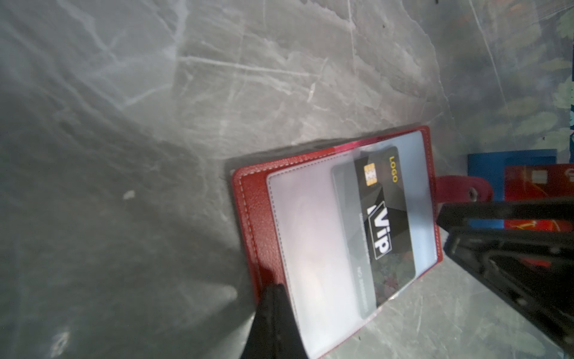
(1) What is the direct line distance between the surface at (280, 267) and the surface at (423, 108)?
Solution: About 6.4 inches apart.
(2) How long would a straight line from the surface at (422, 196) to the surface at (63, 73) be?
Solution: approx 7.8 inches
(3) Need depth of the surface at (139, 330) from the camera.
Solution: Roughly 2.9 inches from the viewpoint.
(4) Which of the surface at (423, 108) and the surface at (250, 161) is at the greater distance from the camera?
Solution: The surface at (423, 108) is deeper.
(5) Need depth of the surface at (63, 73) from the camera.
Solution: Around 2.5 inches.
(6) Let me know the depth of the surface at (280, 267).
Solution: Looks like 3.8 inches.
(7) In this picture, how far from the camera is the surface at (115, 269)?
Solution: 2.8 inches from the camera.
